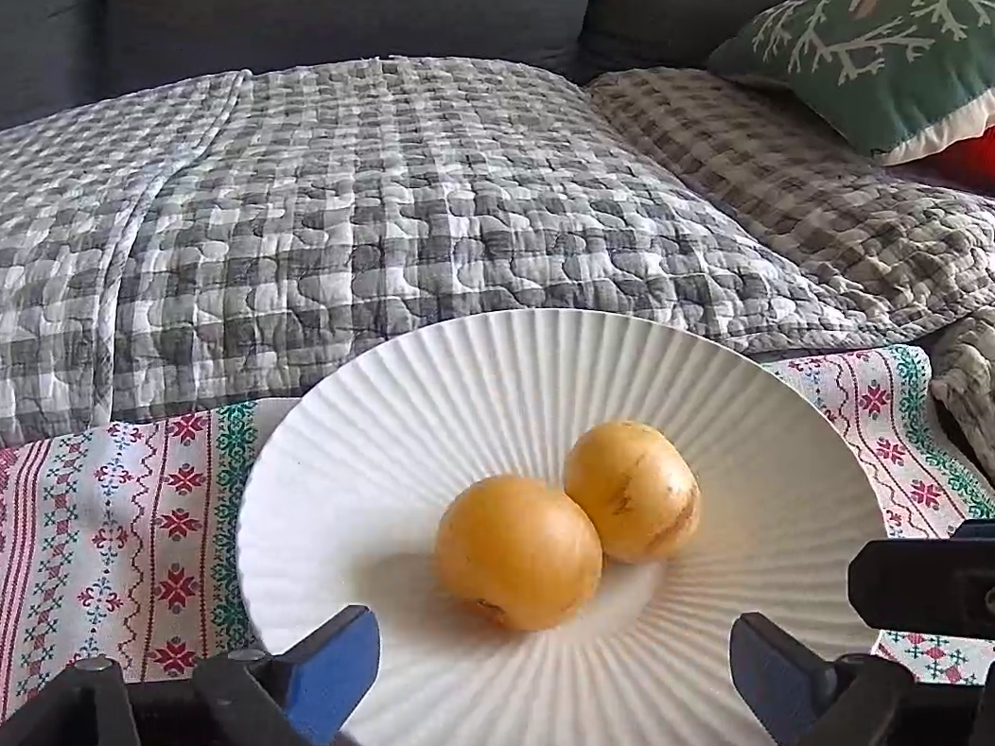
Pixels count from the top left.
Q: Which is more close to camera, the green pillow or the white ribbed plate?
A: white ribbed plate
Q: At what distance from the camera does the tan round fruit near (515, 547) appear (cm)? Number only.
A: 20.0
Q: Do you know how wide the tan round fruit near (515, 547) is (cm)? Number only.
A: 5.0
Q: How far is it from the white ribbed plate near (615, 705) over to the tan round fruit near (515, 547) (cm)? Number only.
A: 5.3
